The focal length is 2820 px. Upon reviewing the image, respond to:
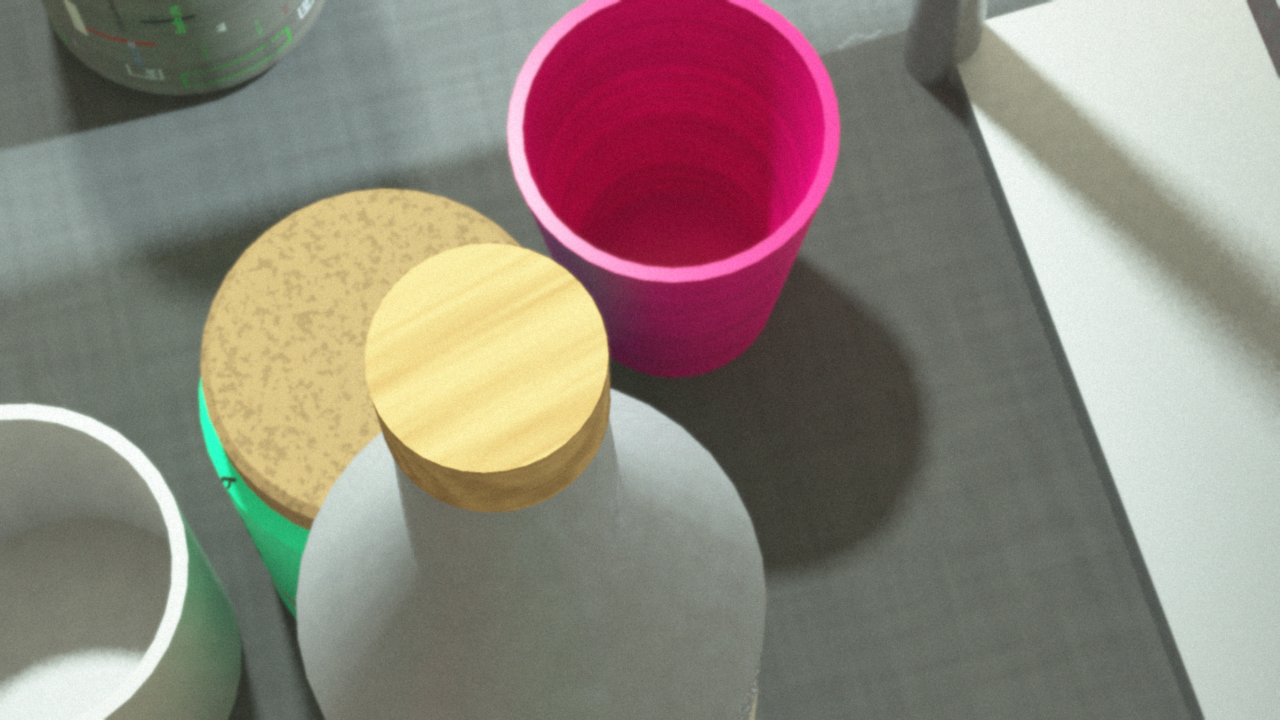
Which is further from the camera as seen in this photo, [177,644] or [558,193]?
[558,193]

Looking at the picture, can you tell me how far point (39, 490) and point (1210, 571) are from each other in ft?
0.863

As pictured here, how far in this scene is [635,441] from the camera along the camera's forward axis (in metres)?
0.429

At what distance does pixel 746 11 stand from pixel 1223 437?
15.1 centimetres

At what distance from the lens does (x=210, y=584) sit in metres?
0.606

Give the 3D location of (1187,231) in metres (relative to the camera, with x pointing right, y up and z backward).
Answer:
(0.129, 0.030, -0.664)

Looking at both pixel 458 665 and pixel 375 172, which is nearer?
pixel 458 665

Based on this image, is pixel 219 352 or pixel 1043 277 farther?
pixel 1043 277

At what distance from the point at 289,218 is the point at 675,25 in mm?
105

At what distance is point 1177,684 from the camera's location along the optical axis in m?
0.640

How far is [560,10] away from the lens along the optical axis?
2.294ft

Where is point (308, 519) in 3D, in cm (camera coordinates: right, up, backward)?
(-6.3, -3.1, -54.0)

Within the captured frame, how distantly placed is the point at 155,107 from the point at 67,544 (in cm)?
11.3

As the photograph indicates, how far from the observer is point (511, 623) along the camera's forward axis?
1.327 ft

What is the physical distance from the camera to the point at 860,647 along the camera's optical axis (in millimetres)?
643

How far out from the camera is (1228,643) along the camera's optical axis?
0.630 m

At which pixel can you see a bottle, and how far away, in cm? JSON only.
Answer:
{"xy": [523, 524], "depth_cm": 36.7}

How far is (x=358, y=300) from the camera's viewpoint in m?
0.551
